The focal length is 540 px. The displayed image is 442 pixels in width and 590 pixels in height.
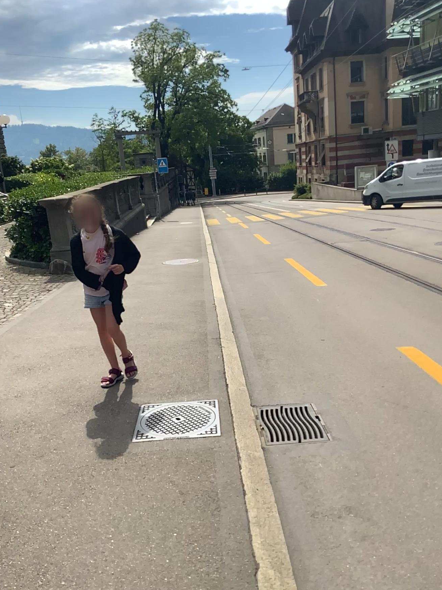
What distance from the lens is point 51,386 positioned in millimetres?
4014

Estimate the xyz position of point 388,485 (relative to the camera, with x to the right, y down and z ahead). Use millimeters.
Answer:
(816, 927, 2635)

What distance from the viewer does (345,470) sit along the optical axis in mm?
2794

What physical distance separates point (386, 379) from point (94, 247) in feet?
7.57

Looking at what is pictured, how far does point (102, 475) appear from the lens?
2727 mm

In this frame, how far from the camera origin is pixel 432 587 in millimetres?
1980

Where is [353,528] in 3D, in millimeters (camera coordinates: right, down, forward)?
(570, 1007, 2336)

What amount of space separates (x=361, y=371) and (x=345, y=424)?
2.96 feet

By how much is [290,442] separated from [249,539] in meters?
0.96

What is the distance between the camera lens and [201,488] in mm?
2585

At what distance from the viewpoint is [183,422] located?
130 inches

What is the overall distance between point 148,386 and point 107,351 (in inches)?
15.9

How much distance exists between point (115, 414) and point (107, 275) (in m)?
0.98

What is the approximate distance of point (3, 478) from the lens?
9.07 feet

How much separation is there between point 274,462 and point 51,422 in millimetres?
1444

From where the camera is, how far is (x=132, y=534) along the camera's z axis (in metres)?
2.26

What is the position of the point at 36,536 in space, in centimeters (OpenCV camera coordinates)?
(-78, 102, 228)

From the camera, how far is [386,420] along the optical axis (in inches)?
131
